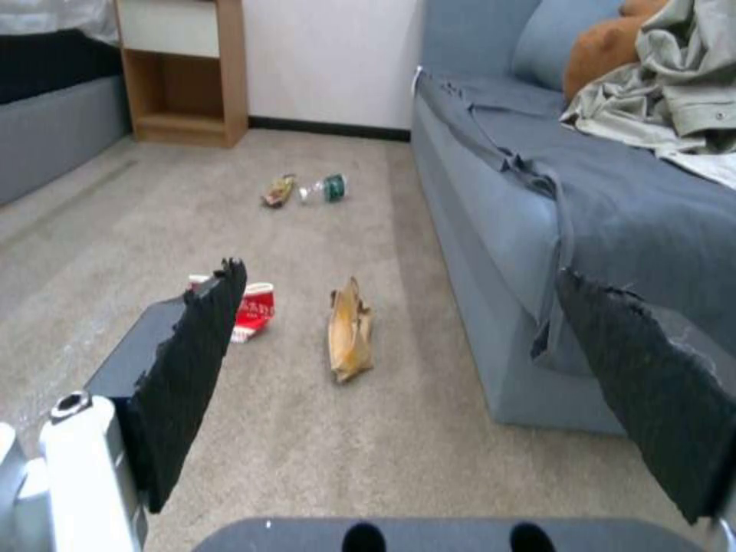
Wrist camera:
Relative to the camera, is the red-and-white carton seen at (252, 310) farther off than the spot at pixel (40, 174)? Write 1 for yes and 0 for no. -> 0
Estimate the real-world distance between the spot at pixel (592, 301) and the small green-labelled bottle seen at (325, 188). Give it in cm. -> 117.1
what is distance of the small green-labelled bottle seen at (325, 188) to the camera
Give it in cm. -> 123.3
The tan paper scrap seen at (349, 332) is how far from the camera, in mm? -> 676
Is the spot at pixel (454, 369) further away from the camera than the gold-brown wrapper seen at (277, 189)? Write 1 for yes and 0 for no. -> 0
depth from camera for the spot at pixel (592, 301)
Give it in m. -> 0.102
